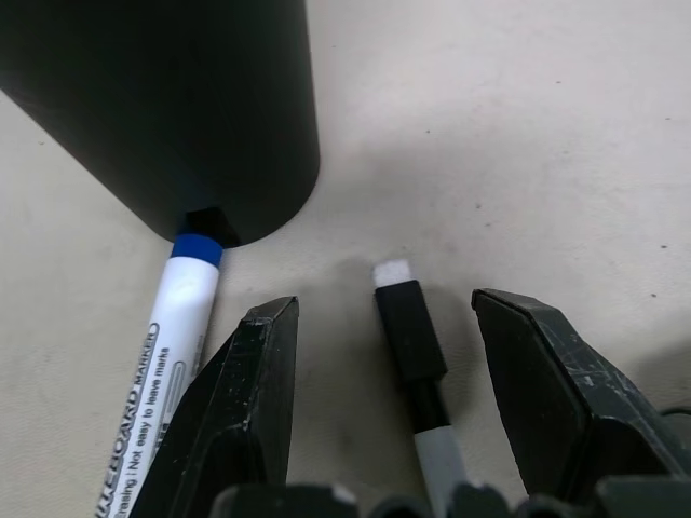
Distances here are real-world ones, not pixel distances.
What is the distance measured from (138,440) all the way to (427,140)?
0.121 m

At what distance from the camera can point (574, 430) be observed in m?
0.061

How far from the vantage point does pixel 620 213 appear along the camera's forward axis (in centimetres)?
13.0

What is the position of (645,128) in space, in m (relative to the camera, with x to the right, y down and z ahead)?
(0.103, -0.046, 0.145)

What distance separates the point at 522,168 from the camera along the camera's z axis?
0.139m

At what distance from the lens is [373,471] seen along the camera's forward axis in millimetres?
100

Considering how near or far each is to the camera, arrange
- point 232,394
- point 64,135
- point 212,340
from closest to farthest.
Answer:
point 232,394, point 64,135, point 212,340

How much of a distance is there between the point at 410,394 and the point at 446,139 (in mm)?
88

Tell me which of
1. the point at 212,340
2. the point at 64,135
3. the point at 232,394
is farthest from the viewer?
the point at 212,340

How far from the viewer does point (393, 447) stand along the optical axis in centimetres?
10.2

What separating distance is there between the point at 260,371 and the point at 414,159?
0.097 meters

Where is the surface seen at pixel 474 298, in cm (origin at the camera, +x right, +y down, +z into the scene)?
(3.1, 0.9, 10.4)

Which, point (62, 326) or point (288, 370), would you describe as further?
point (62, 326)

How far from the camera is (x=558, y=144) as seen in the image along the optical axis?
0.469ft

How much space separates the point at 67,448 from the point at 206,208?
2.77 inches

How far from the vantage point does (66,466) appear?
0.105 meters

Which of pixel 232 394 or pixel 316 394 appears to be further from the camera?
pixel 316 394

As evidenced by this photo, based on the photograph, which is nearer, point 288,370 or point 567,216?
point 288,370

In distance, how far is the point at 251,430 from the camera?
0.200 ft

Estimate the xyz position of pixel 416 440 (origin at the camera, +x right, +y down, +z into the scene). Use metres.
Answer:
(0.016, 0.041, 0.097)

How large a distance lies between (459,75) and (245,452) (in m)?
0.152

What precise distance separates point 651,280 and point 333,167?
0.100 m

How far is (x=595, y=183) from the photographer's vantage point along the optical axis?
13.5 cm
